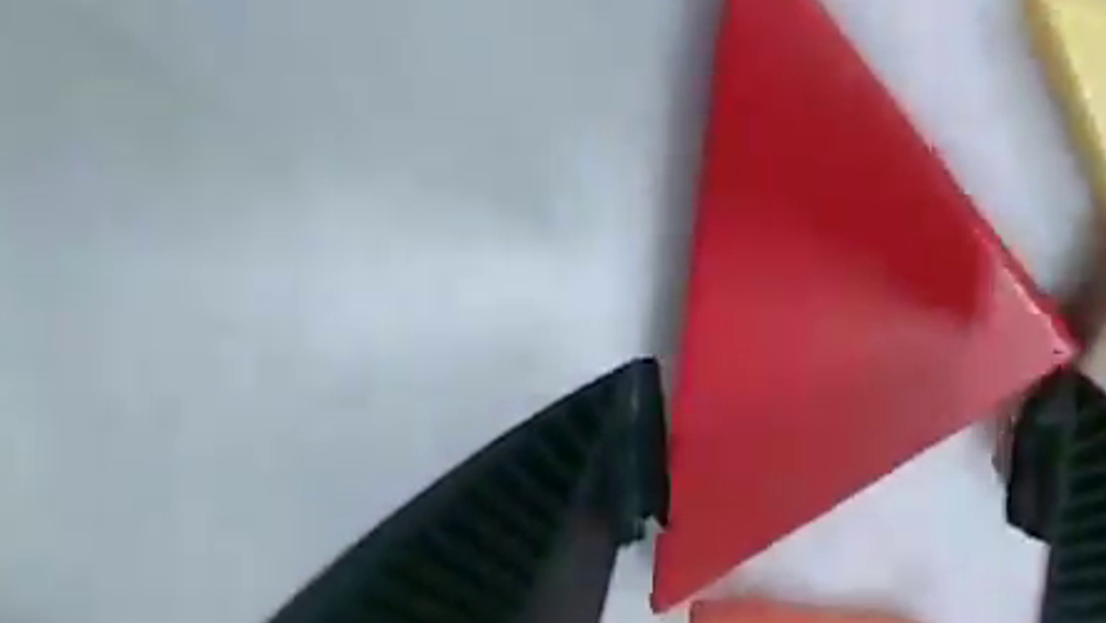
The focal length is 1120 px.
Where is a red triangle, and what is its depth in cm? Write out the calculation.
Location: (868, 320)
Endpoints: (693, 259), (1046, 303)
Size in pixels = √((1046 - 693)² + (303 - 259)²) = 356 px
Real size ≈ 4.1 cm
Depth = focal length × real size / size in pixels = 1120 × 4.1 / 356 = 12.9 cm
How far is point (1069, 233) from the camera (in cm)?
13.7
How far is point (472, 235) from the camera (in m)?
0.14
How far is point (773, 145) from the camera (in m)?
0.12
